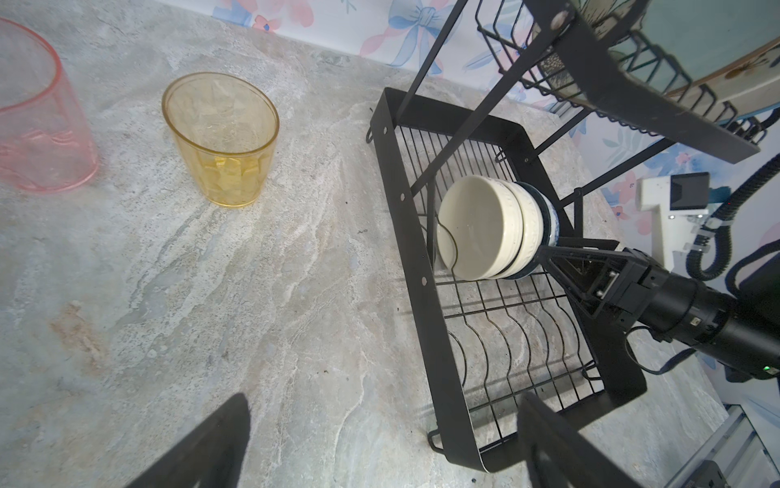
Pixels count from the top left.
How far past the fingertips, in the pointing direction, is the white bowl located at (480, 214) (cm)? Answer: 23 centimeters
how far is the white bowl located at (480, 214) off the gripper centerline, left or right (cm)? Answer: right by 11 centimeters
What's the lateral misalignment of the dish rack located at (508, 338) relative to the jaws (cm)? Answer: right by 17 centimeters
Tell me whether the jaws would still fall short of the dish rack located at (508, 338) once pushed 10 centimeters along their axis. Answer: yes
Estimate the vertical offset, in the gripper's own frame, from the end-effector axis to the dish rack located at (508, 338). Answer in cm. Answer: down by 17 centimeters
